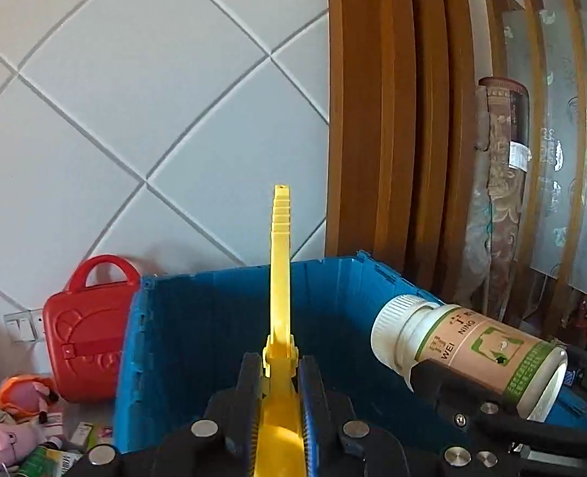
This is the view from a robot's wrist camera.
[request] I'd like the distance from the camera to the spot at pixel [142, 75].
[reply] About 59.5 cm
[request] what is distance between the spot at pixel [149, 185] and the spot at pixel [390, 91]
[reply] About 58.7 cm
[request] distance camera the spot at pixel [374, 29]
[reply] About 68.6 cm
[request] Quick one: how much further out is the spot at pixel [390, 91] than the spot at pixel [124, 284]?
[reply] About 14.0 cm
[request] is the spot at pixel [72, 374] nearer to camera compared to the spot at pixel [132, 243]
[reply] Yes
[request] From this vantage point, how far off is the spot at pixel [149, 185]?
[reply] About 66.4 cm
